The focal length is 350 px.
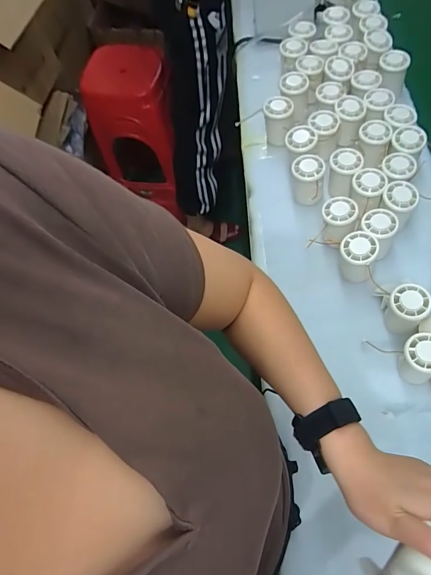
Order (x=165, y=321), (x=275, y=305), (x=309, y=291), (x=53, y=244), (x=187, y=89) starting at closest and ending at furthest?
(x=53, y=244) < (x=165, y=321) < (x=275, y=305) < (x=309, y=291) < (x=187, y=89)

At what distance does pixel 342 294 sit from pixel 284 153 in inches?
12.89

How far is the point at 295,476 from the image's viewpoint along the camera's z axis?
40.8cm

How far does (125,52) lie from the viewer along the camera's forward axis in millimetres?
1606

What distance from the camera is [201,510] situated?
0.158 m

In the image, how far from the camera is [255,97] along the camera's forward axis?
0.914 metres

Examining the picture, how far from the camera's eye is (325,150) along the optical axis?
681mm

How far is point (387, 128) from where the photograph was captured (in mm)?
656

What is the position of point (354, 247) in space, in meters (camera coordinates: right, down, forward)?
(0.210, -0.053, 0.524)

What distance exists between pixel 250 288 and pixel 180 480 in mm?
184

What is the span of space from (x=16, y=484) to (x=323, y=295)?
494mm

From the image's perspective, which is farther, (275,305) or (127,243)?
(275,305)

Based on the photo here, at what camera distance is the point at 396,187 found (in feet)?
1.871

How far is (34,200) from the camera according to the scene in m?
0.158

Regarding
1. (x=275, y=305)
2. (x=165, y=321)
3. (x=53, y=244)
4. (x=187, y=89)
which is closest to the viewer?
(x=53, y=244)

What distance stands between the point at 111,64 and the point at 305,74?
1.090 metres

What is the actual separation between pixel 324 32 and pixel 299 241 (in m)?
0.489

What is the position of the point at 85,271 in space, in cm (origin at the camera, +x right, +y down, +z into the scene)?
(-5.0, -0.3, 16.4)

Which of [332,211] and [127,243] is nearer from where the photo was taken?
[127,243]

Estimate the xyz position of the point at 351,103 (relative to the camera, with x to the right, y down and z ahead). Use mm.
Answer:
(254, -315, 704)

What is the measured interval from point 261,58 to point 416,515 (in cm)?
97.1

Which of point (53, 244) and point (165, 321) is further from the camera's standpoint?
point (165, 321)

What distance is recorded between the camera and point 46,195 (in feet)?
0.527
